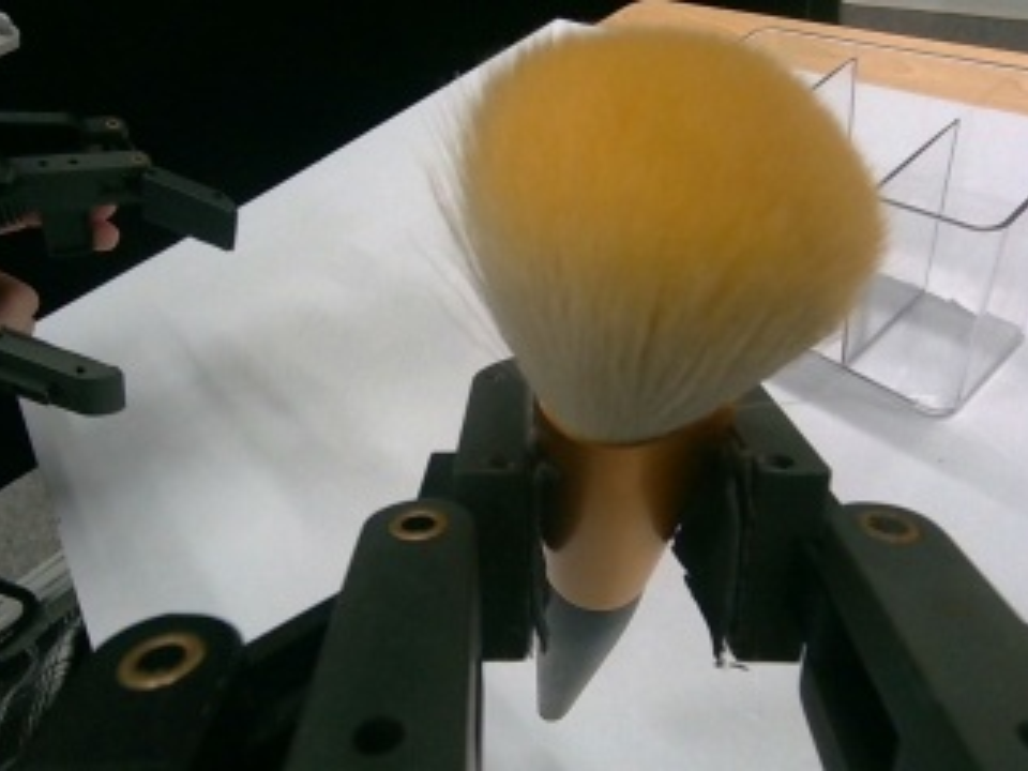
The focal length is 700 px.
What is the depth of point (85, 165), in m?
0.273
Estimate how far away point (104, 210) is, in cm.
29.2
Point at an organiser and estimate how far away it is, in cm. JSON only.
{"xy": [971, 130], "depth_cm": 24.1}
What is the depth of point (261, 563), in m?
0.294
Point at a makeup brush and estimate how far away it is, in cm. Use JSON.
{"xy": [669, 220], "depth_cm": 6.1}
